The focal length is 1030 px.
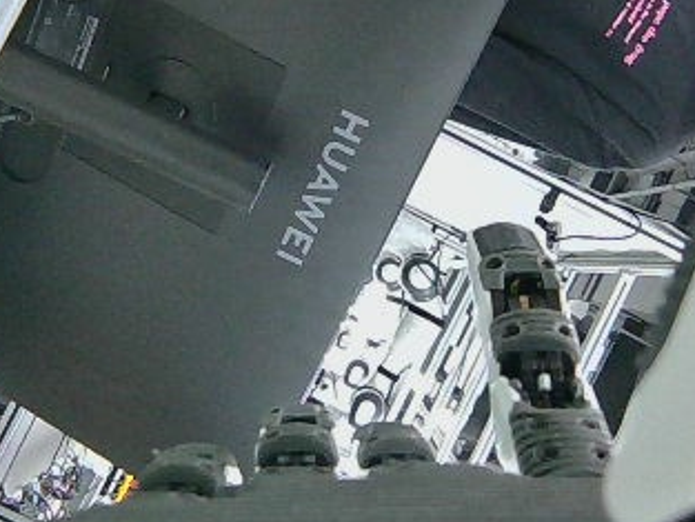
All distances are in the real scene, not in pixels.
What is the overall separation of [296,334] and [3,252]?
20.9cm

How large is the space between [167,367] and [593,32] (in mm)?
815

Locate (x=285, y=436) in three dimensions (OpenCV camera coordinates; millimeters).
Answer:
(-13, 36, 215)

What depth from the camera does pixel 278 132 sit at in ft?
2.059

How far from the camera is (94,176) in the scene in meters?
0.662

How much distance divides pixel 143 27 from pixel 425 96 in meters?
0.181

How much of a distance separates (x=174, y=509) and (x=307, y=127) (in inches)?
21.24

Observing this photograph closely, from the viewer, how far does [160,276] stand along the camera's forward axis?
668 millimetres

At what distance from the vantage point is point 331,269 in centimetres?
64.4

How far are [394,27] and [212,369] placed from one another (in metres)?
0.250

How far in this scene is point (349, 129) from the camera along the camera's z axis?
2.030ft

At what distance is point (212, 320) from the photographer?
0.668 metres

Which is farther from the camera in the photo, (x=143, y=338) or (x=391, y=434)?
(x=143, y=338)

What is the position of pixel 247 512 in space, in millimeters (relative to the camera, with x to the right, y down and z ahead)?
(-9, 22, 93)

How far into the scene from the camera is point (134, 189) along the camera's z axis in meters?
0.658

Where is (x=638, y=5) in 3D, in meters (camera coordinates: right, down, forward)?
(0.360, -0.317, 1.272)

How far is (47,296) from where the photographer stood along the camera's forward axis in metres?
0.691

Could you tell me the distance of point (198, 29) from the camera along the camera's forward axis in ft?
2.047

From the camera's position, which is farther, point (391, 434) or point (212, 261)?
point (212, 261)

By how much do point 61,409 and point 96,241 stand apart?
12.5 cm
